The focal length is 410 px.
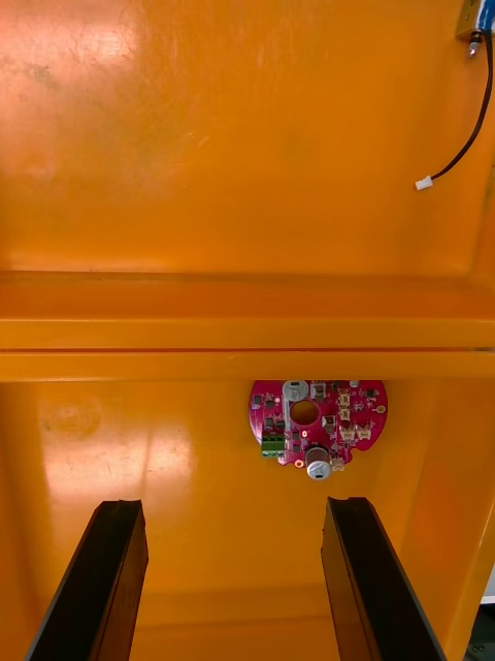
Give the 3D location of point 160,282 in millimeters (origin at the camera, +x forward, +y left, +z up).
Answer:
(231, 44, 22)

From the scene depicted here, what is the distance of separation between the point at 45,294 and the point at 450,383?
10.10 inches

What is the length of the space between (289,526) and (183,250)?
0.228 m

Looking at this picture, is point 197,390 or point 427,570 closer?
point 197,390

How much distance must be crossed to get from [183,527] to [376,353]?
0.691ft

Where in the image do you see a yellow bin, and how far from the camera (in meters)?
(155, 465), 0.286 meters

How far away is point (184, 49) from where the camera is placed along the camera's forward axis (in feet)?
0.659

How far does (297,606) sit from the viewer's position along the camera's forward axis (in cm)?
34.8

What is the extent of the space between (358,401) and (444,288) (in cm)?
8.8

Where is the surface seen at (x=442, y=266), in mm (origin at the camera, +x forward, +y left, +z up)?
(252, -128, 33)

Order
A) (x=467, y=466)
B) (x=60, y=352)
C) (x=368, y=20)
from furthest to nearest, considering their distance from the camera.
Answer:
1. (x=467, y=466)
2. (x=368, y=20)
3. (x=60, y=352)

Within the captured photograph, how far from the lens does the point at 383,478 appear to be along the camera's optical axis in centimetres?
30.5

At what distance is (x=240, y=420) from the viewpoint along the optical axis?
0.279 meters

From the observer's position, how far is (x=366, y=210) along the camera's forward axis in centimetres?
23.6

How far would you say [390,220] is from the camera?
0.239 m

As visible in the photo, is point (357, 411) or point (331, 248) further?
point (357, 411)

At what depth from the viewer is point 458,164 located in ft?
0.759

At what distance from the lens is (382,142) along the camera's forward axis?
0.734 feet
